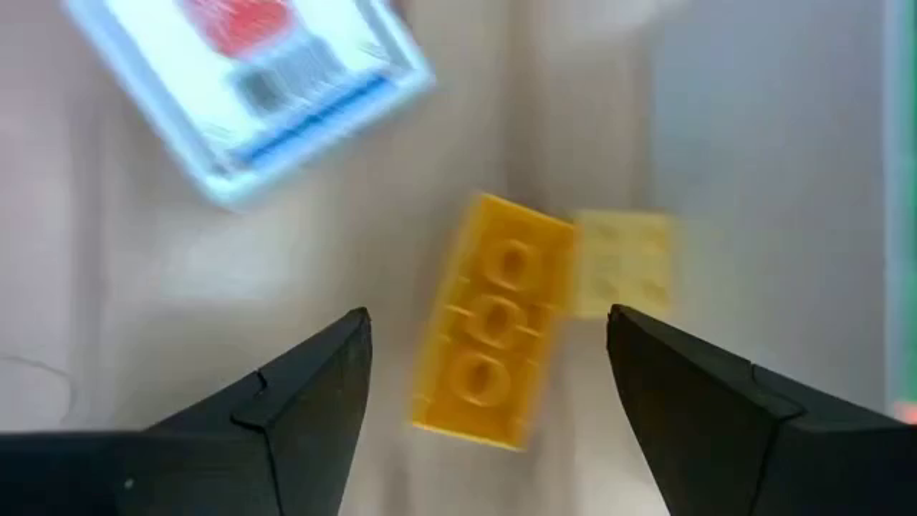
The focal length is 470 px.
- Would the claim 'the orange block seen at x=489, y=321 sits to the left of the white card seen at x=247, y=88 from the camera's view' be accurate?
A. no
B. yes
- A
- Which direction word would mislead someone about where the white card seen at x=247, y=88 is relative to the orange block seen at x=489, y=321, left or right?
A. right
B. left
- A
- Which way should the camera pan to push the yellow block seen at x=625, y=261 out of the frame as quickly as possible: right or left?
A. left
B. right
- A
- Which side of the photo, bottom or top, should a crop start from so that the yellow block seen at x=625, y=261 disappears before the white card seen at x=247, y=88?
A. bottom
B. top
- A
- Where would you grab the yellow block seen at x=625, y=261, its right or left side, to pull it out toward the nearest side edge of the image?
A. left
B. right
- B
